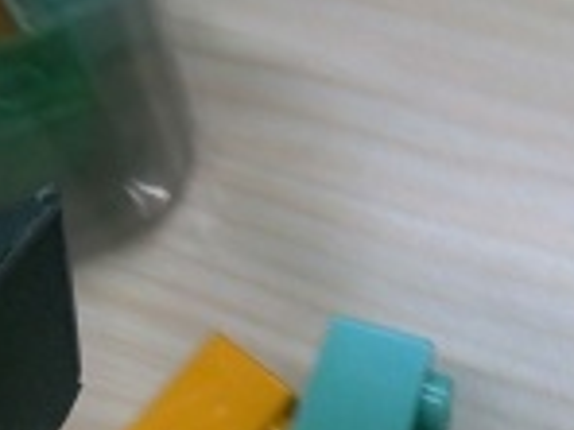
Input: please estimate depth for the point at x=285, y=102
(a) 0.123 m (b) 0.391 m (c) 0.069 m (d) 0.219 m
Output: (d)
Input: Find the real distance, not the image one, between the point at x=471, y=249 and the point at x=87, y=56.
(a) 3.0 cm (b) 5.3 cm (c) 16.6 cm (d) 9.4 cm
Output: (d)
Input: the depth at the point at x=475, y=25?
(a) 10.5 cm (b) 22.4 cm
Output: (b)
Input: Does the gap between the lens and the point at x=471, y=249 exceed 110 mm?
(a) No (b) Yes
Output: (b)
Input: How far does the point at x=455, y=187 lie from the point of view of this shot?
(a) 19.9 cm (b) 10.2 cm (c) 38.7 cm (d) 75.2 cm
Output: (a)
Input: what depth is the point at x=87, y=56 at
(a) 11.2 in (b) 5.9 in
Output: (b)
